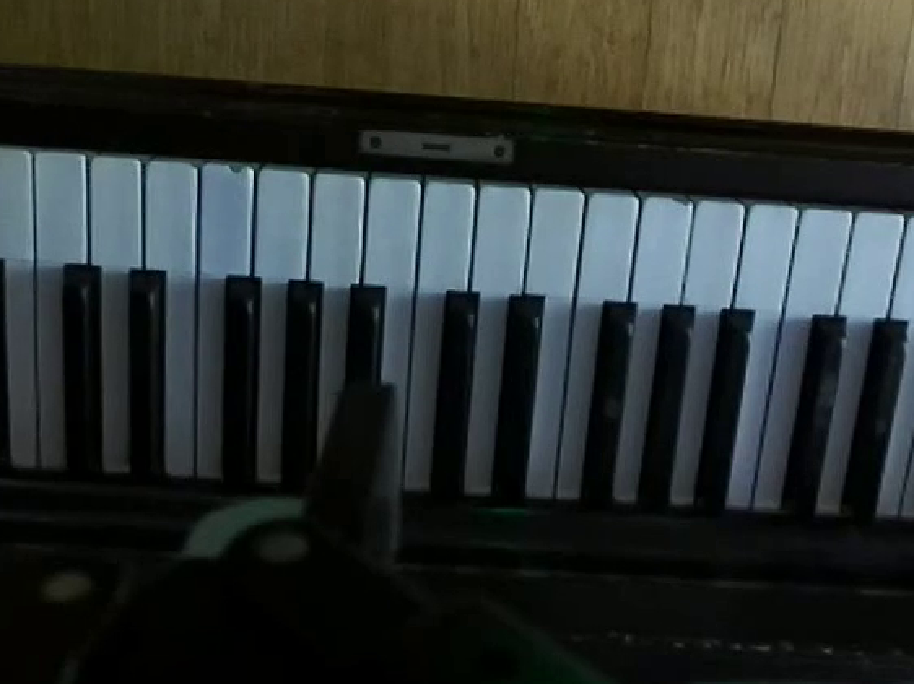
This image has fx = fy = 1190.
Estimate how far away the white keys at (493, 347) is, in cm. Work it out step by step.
True span ≈ 14.5 cm
Opposite edges: (483, 494), (505, 186)
Apparent span = sqrt((505 - 483)^2 + (494 - 186)^2) = 309 px
Distance = focal length * true span / apparent span = 1190 * 14.5 / 309 = 55.8 cm
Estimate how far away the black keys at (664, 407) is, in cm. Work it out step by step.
True span ≈ 9.7 cm
Opposite edges: (651, 505), (679, 306)
Apparent span = sqrt((679 - 651)^2 + (505 - 306)^2) = 201 px
Distance = focal length * true span / apparent span = 1190 * 9.7 / 201 = 57.4 cm
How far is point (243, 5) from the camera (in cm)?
125.0
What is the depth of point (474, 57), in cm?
127.2
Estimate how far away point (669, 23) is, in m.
1.270
